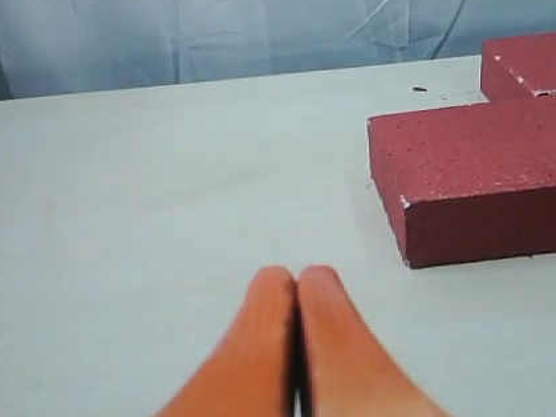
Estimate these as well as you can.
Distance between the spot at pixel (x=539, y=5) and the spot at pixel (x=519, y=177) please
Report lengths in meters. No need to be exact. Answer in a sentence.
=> Measured in 3D, the distance from the spot at pixel (x=539, y=5) to the spot at pixel (x=519, y=177) is 0.42 meters.
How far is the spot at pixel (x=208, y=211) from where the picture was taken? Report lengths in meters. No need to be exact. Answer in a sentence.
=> Along the camera's viewing axis, the spot at pixel (x=208, y=211) is 0.49 meters out.
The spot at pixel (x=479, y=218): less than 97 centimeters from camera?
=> yes
